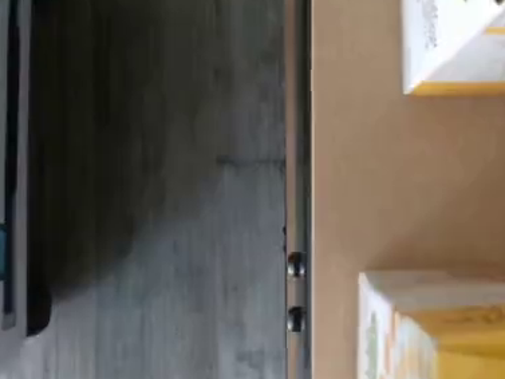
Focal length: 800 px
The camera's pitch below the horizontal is 88 degrees.
